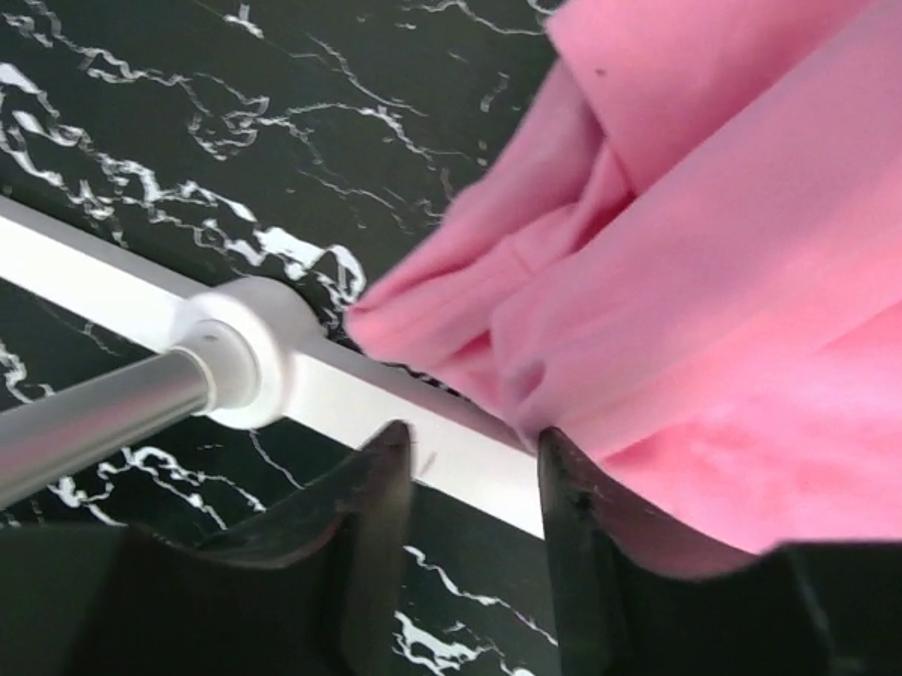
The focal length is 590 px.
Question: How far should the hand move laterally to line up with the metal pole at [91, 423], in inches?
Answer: 4.4 to the left

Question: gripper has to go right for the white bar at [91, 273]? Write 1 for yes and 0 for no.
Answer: 0

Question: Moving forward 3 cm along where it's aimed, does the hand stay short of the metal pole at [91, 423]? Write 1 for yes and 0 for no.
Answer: 0

